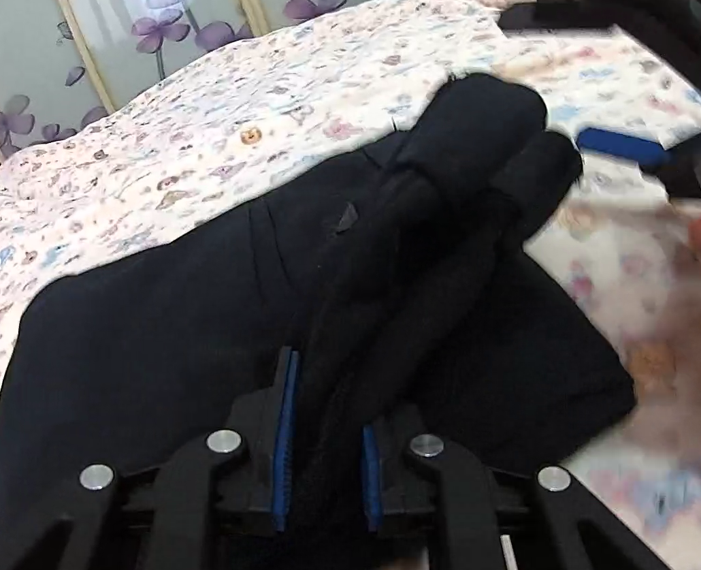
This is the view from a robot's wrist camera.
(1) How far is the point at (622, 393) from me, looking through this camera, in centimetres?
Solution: 14.2 cm, roughly.
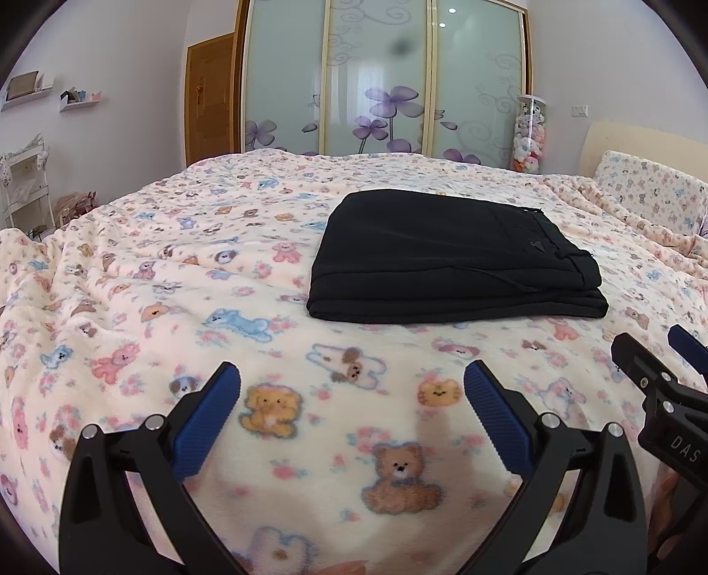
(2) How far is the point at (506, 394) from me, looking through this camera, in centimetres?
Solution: 8.0 cm, roughly.
